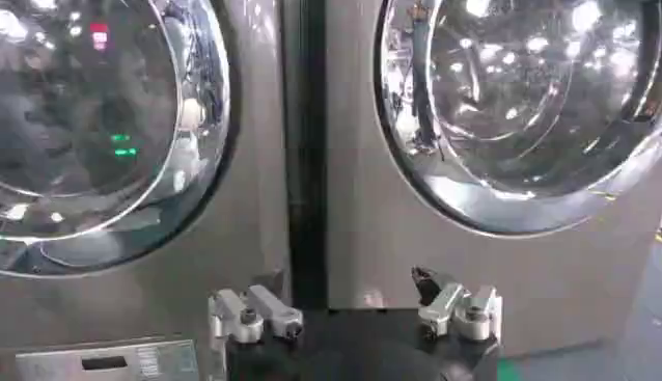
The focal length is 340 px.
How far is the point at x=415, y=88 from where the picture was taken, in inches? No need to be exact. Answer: 23in
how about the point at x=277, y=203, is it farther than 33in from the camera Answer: nope
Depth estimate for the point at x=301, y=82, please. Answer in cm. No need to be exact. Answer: 60cm
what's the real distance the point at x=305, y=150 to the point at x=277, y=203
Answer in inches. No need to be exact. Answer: 4in
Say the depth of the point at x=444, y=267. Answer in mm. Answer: 711mm
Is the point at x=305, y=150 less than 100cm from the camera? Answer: yep
